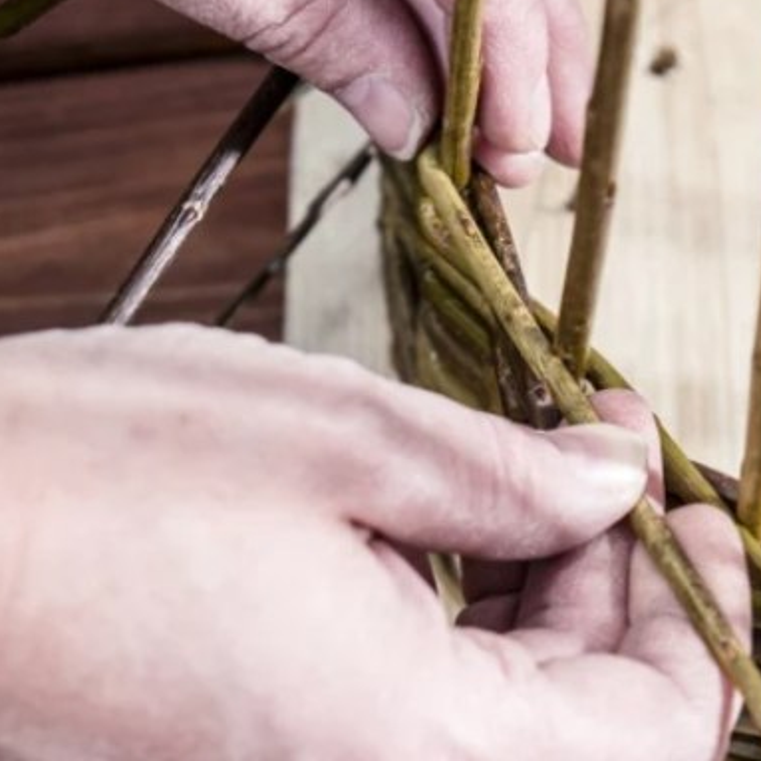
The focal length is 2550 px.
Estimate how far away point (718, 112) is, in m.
0.70
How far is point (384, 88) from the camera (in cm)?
56.6
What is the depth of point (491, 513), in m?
0.46
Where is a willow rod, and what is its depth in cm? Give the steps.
Pixel: (201, 193)
Endpoints: (110, 322), (287, 70)
Span in pixels = √((287 - 110)² + (322 - 70)²) = 308 px
Actual span ≈ 6.5 cm
Depth = focal length · actual span / span in pixels = 2550 · 6.5 / 308 = 53.8 cm
